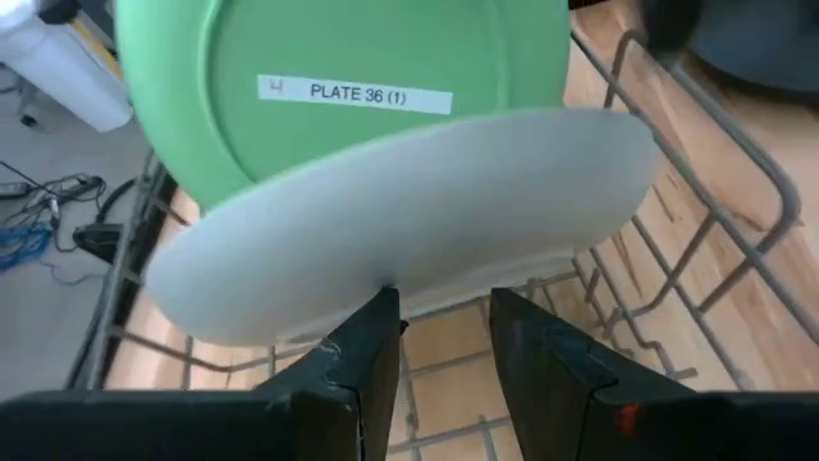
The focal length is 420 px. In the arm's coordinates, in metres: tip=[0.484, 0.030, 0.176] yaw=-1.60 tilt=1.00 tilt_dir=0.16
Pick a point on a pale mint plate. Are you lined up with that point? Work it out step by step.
Pale mint plate: at (410, 210)
Going straight down, the gripper lands at: (512, 430)
Offset right in the image ~ -0.001 m
Offset up in the image ~ 0.007 m
Image right, in the arm's axes = (cos(yaw), sin(yaw)) = (cos(-1.60), sin(-1.60)) = (-0.029, -1.000)
Image up, in the arm's axes = (-sin(yaw), cos(yaw)) = (1.000, -0.029)
Move = offset right * image right + offset up * image up = -0.001 * (-0.029, -1.000) + 0.007 * (1.000, -0.029) = (0.007, 0.001) m
Goal = tip + move = (0.484, 0.030) + (0.007, 0.001) = (0.491, 0.031) m
Distance to move = sqrt(0.007**2 + 0.001**2) = 0.007 m
Lined up (within 0.02 m)? 0.007 < 0.02, so yes
